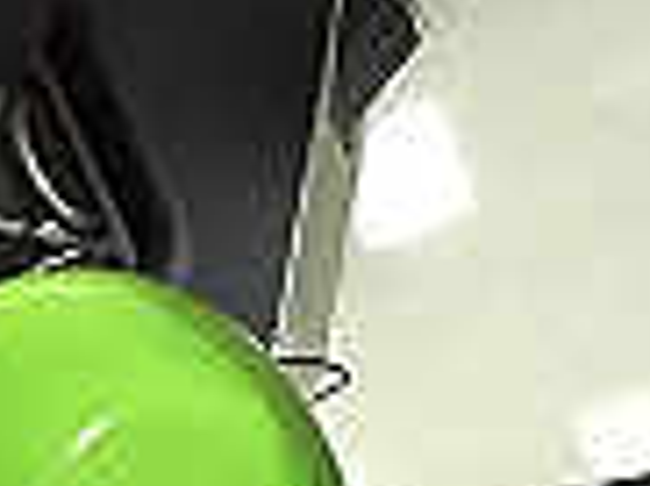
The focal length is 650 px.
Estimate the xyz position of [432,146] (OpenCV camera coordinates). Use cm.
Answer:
(11.6, -10.8, 75.3)

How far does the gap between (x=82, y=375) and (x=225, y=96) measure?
0.300 metres

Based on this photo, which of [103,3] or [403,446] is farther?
[403,446]

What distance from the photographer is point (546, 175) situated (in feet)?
2.455

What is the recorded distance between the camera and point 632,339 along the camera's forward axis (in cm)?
77.7

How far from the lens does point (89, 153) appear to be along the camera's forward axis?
43.4cm

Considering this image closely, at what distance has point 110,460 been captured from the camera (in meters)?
0.185

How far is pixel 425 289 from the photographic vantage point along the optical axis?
31.05 inches

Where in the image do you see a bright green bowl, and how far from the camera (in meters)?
[75, 453], 0.188 meters

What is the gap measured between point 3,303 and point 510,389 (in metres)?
0.725

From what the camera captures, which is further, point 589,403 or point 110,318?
point 589,403

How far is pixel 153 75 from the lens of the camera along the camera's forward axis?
0.454m

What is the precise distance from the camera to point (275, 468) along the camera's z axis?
0.186 meters

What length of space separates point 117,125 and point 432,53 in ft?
1.302

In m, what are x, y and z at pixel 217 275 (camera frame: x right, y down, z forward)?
(-0.077, 0.023, 0.456)

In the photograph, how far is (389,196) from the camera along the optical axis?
77.2cm

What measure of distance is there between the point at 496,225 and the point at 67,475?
64.5 centimetres

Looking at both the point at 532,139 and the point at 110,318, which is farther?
the point at 532,139
